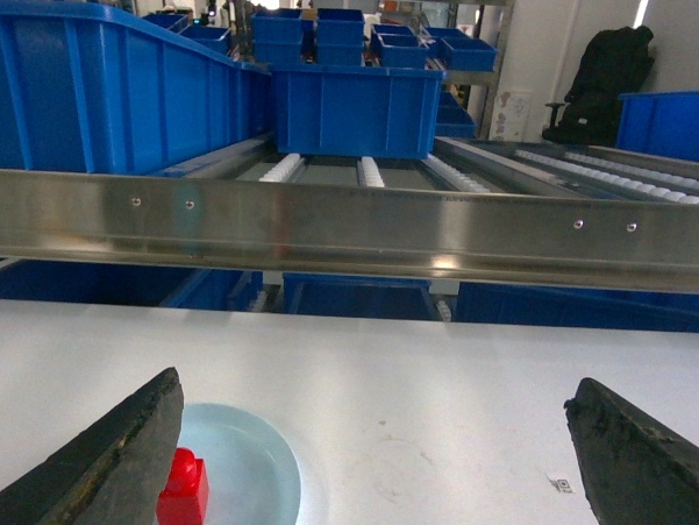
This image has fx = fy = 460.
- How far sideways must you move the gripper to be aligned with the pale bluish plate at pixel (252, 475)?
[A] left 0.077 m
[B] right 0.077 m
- [A]
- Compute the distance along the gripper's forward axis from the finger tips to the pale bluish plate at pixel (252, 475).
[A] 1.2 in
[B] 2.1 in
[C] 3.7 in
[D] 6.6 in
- [D]
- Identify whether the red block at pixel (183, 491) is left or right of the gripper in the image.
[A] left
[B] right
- [A]
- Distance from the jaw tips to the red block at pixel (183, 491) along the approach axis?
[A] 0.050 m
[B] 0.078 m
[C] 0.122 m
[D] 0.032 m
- [C]
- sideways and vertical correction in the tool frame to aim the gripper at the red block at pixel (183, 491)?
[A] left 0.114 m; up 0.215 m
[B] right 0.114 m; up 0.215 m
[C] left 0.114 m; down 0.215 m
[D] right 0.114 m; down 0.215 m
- [C]
